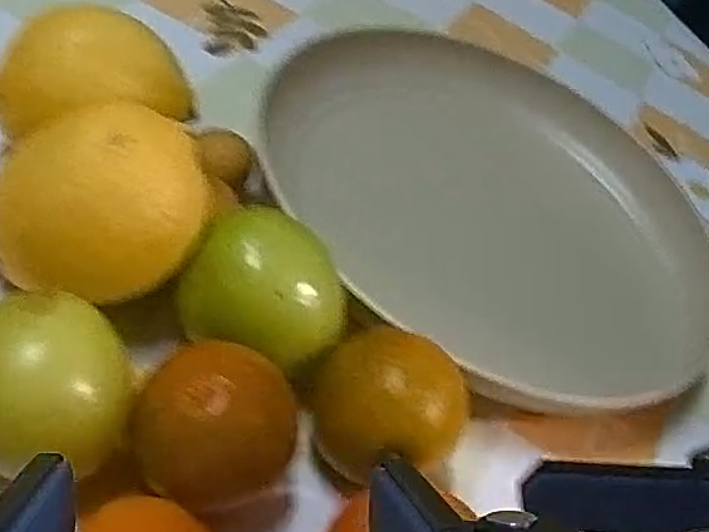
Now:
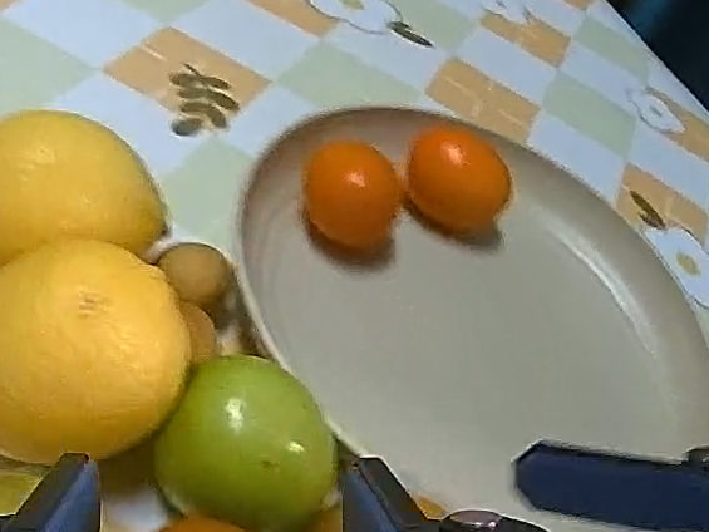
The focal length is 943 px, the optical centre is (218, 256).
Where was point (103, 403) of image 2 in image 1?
[128, 230]
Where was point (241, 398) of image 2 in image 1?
[258, 240]
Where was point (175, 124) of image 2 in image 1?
[207, 45]
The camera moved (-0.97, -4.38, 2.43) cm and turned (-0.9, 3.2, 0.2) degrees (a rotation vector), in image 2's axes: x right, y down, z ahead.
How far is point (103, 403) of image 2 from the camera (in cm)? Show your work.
In image 1: (128, 230)
Lens distortion: small
Corrected for the turn = (128, 230) rotated by (0.9, -3.2, -0.2) degrees = (74, 215)
Parallax in y = 215 - 403 = -188 px
Pixels from centre = 215 - 256 = -41 px
Depth = (focal length * move down - pixels from centre * move ahead) / parallax = (943 * (-4.38) - (-41) * 2.43) / (-188) = (-4130.34 - (-99.63)) / (-188) = -4030.71 / (-188) = 21.4 cm
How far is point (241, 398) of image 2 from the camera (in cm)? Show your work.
In image 1: (258, 240)
Lens distortion: small
Corrected for the turn = (258, 240) rotated by (0.9, -3.2, -0.2) degrees = (205, 225)
Parallax in y = 225 - 398 = -173 px
Pixels from centre = 225 - 256 = -31 px
Depth = (focal length * move down - pixels from centre * move ahead) / parallax = (943 * (-4.38) - (-31) * 2.43) / (-173) = (-4130.34 - (-75.33)) / (-173) = -4055.01 / (-173) = 23.4 cm
